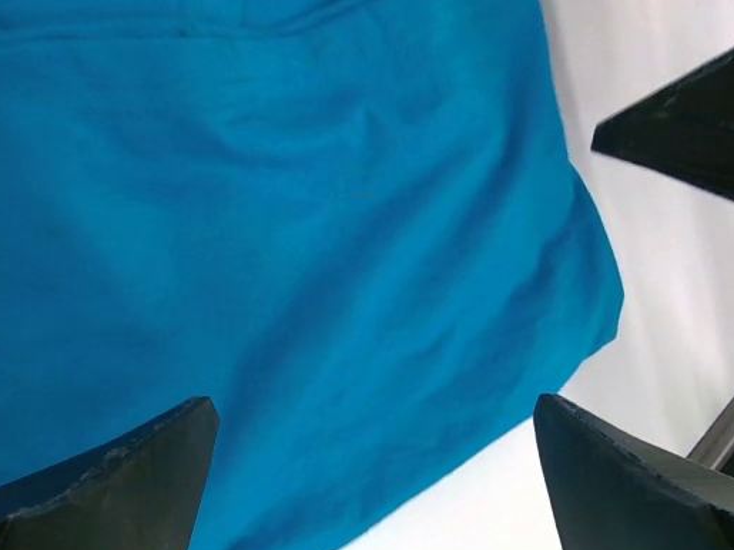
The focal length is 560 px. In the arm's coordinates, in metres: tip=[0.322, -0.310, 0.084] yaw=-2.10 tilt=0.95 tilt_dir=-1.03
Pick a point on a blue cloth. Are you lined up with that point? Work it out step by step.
Blue cloth: at (308, 213)
Going straight down, the gripper lands at: (266, 373)
Gap right in the picture ≈ 0.016 m
Gap up in the picture ≈ 0.059 m
Picture right, in the arm's axes = (cos(yaw), sin(yaw)) = (cos(-2.10), sin(-2.10)) = (-0.505, -0.863)
Picture up, in the arm's axes = (-sin(yaw), cos(yaw)) = (0.863, -0.505)
Move = gap right × picture right + gap up × picture up = 0.016 × (-0.505, -0.863) + 0.059 × (0.863, -0.505) = (0.043, -0.044) m
Goal = tip + move = (0.322, -0.310) + (0.043, -0.044) = (0.365, -0.354) m
Distance to move = √(0.043² + (-0.044)²) = 0.062 m
Lined up (within 0.02 m)? 0.062 ≥ 0.02, so no
